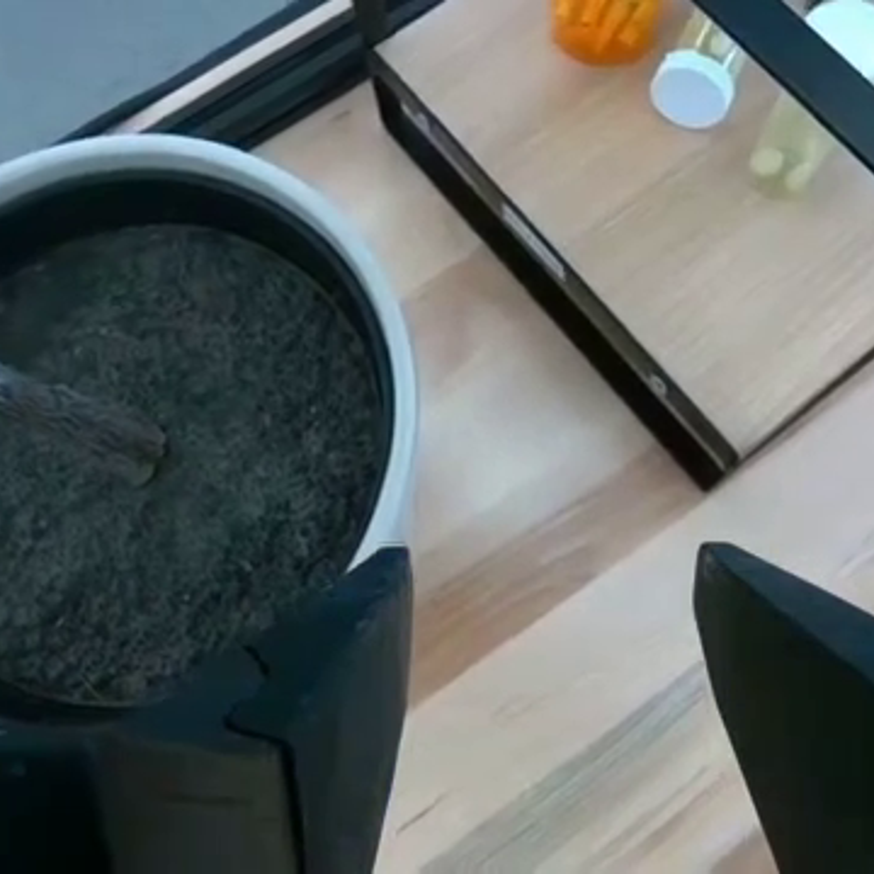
(1) How far must the arm move sideways so the gripper is aligned with the pale medicine bottle seen at x=697, y=74 in inches?
Solution: 2.3 inches right
(2) If the gripper moves 20 inches in the direction it points, is it still short of the pale medicine bottle seen at x=697, y=74, or not?
Solution: no
(3) Hand frame: the pale medicine bottle seen at x=697, y=74's up/down offset from the tool axis in inches?
Solution: 3.2 inches up
